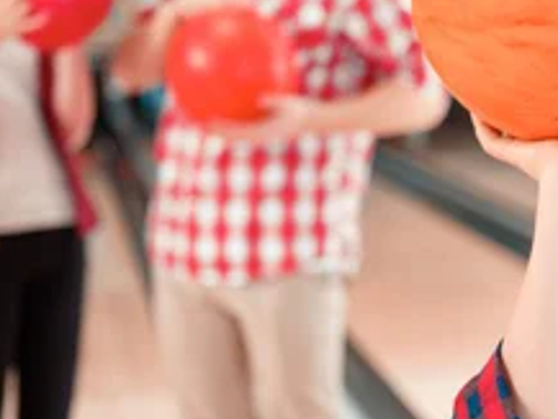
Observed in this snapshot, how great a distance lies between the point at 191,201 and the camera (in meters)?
2.24

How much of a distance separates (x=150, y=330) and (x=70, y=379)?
2.62 meters

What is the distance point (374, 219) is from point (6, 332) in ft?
16.0

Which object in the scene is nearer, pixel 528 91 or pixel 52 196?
pixel 528 91

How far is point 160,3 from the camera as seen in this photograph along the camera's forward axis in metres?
2.32

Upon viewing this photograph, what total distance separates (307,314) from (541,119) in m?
1.33

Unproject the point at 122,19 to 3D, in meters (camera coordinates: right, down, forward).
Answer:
(-0.77, -0.94, 8.11)

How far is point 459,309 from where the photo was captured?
494cm

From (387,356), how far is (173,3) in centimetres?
227

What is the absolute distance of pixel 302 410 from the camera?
2.21 m

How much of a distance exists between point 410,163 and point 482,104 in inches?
305

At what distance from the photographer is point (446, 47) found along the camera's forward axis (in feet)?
2.98

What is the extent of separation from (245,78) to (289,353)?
388 mm

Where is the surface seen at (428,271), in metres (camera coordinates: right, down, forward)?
(0.52, 0.21, 5.64)

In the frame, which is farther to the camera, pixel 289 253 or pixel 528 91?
pixel 289 253

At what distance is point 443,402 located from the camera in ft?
12.6

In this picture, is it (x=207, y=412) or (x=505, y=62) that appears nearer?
(x=505, y=62)

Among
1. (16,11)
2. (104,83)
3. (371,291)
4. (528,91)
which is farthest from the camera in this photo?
(104,83)

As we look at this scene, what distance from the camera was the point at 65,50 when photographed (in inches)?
87.2

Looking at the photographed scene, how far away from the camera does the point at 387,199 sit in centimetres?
757

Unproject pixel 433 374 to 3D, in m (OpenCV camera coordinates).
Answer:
(0.39, 0.42, 4.14)

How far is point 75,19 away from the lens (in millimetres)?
2101

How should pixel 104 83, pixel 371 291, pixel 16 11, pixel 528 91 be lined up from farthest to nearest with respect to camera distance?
pixel 104 83, pixel 371 291, pixel 16 11, pixel 528 91
